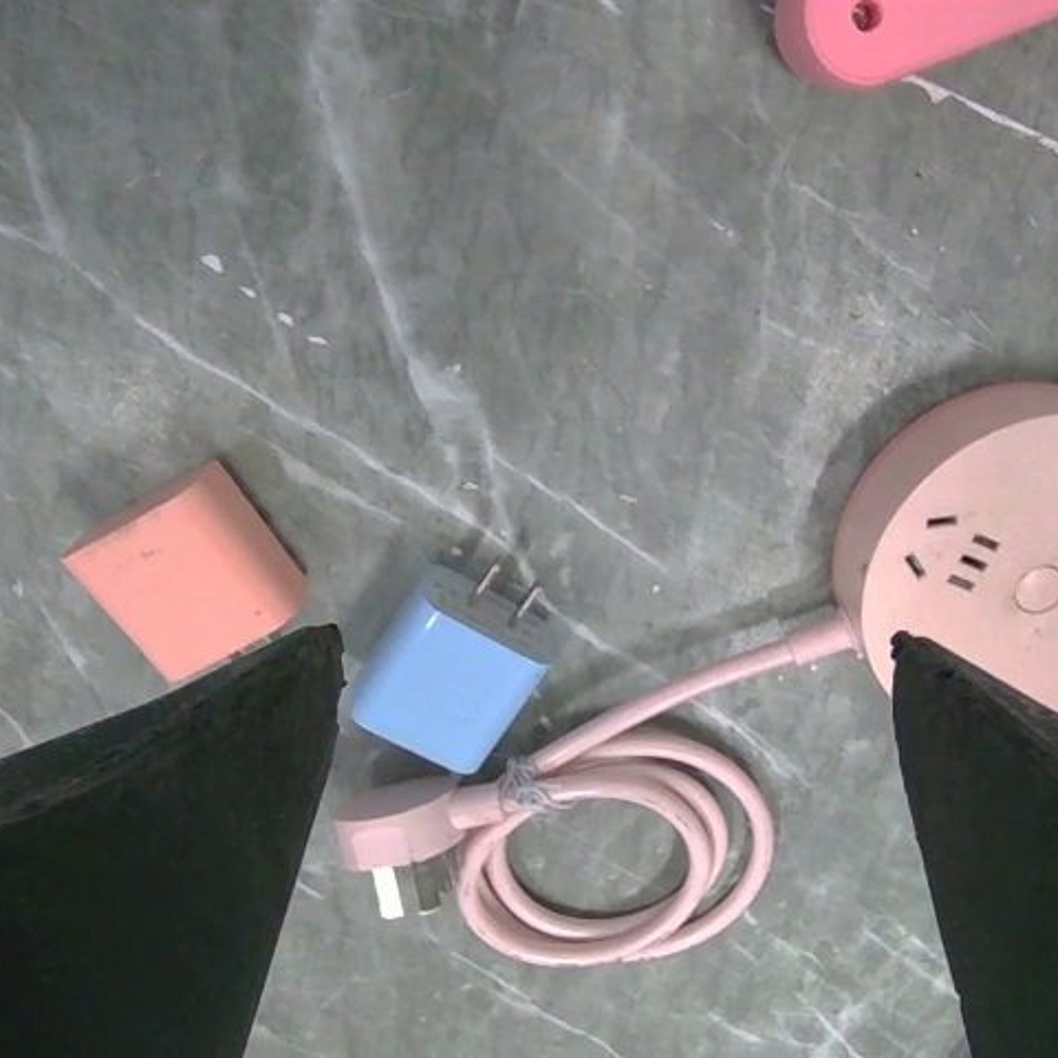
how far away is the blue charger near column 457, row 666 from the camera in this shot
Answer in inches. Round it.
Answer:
Roughly 10in.
